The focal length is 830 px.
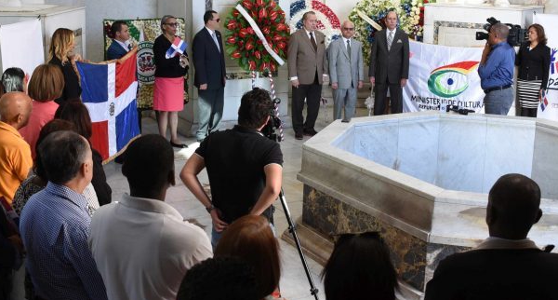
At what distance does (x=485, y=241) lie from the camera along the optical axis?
107 inches

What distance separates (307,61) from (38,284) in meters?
7.17

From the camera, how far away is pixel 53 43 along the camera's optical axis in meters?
6.75

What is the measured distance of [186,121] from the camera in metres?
10.5

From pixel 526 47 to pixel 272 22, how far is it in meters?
3.06

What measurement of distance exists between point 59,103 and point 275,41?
4807 mm

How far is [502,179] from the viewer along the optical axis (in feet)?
9.21

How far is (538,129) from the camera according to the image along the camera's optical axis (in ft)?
23.4

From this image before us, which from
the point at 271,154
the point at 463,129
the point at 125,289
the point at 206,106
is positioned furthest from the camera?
the point at 206,106

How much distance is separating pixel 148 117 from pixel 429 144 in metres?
4.85

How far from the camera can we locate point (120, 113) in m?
7.77

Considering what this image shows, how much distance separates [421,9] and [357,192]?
668cm

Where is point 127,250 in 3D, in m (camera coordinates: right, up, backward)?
(-0.51, -0.34, -2.87)

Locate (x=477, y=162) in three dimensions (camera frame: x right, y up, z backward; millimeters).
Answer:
(1775, -113, -7402)

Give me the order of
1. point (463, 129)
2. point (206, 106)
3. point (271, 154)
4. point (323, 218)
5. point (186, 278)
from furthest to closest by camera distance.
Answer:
1. point (206, 106)
2. point (463, 129)
3. point (323, 218)
4. point (271, 154)
5. point (186, 278)

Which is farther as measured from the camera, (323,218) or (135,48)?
(135,48)

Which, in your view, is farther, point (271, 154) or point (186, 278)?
point (271, 154)

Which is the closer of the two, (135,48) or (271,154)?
(271,154)

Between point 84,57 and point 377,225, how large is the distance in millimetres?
4824

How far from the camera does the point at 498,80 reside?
866 cm

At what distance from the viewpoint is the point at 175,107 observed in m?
9.36

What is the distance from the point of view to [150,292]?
2.85 metres

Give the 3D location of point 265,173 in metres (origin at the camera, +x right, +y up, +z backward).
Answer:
(-0.07, -0.12, -4.19)
